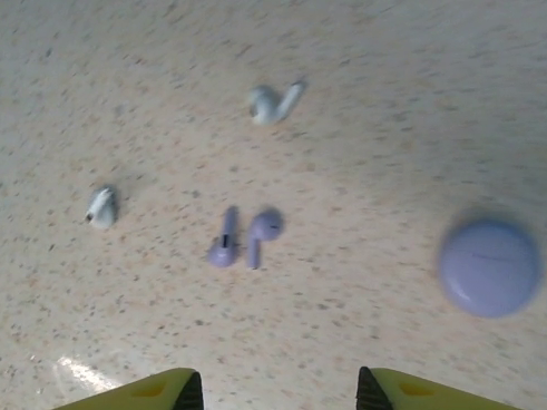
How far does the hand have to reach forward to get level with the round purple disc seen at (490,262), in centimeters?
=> 11.5 cm
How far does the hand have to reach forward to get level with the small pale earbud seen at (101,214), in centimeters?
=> 15.8 cm
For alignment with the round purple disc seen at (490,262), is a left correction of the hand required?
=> no
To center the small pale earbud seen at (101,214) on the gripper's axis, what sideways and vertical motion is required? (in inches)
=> left by 3.9 in, down by 1.2 in
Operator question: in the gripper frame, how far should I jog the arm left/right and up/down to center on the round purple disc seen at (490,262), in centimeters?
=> right by 10.4 cm, down by 3.7 cm
